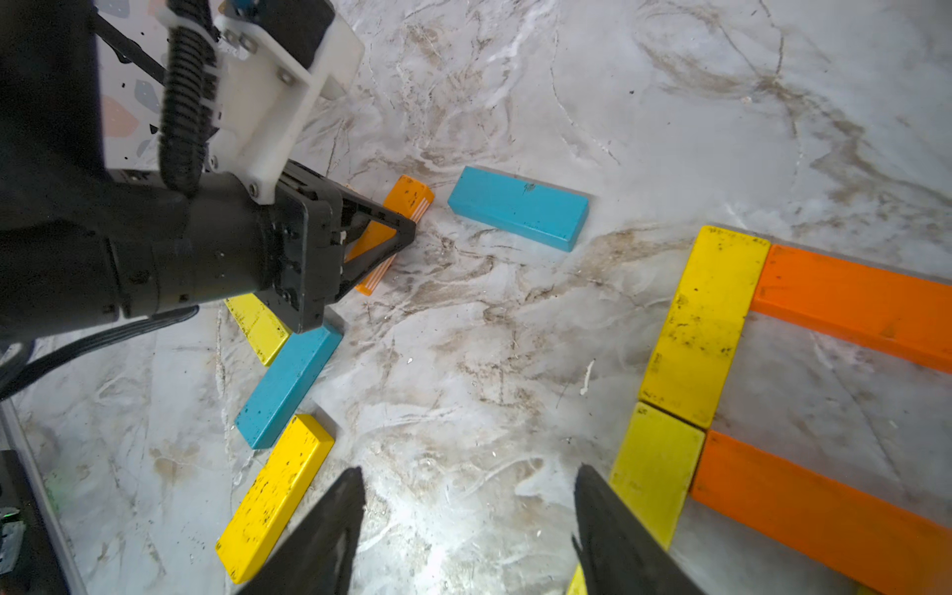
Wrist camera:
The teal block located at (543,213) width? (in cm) 3.2
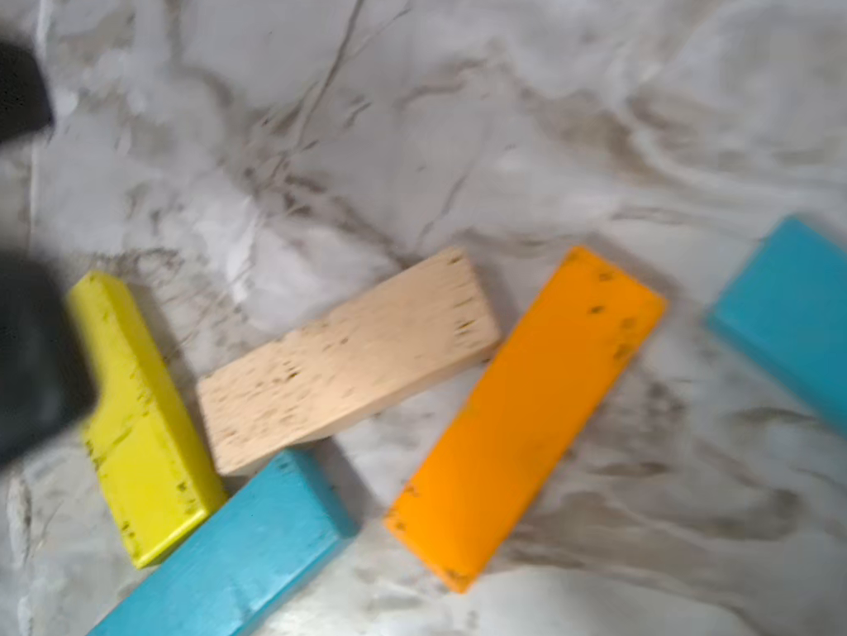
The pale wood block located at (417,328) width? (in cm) 3.1
